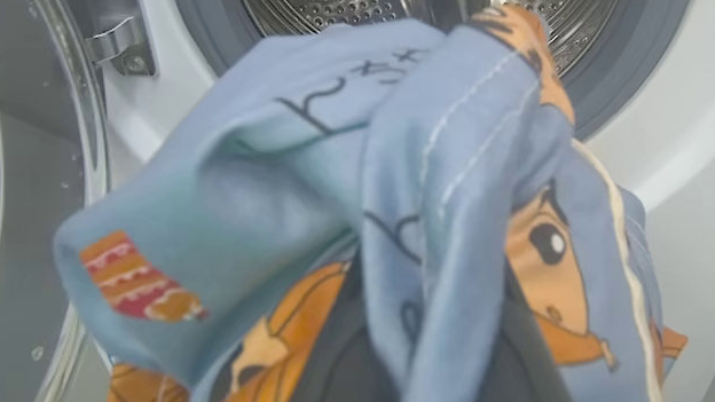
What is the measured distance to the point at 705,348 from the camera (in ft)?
1.619

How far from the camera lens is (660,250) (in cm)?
42.3

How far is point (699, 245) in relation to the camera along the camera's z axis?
1.370 ft

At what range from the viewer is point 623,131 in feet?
1.246

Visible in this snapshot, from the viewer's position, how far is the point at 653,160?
1.277ft

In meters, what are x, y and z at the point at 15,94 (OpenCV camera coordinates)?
(-0.136, -0.044, 0.243)

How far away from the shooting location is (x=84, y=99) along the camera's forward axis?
224 mm

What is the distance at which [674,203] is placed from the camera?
0.395 meters

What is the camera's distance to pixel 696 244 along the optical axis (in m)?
0.418

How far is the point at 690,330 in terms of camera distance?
0.478 meters

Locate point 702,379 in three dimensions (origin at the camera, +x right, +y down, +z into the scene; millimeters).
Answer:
(326, 172, 524)
